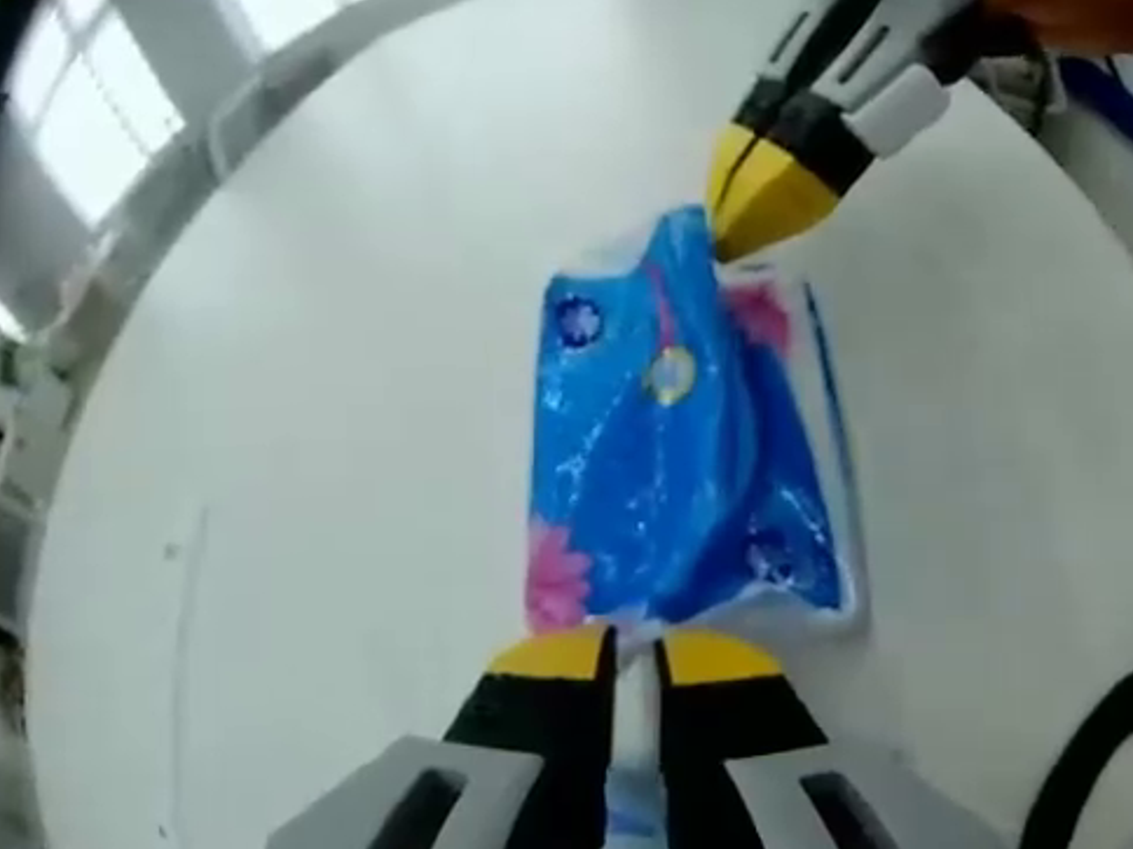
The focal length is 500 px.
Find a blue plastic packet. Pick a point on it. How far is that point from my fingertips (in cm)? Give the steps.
Where the fingertips would meet: pixel (619, 608), depth ~ 12.4 cm
Blue plastic packet: pixel (668, 452), depth ~ 14.4 cm
Ahead = object depth - fingertip depth = 14.4 - 12.4 = 2.0 cm
Right of the fingertips ~ 1.4 cm
Down from the fingertips ~ -4.0 cm
Total distance = sqrt(ahead**2 + right**2 + down**2) = sqrt(2.0**2 + 1.4**2 + (-4.0)**2) = 4.7 cm
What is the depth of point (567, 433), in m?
0.16
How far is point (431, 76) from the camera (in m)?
0.54
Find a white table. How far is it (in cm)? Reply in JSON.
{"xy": [282, 452], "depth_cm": 22.1}
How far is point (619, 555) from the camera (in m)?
0.14
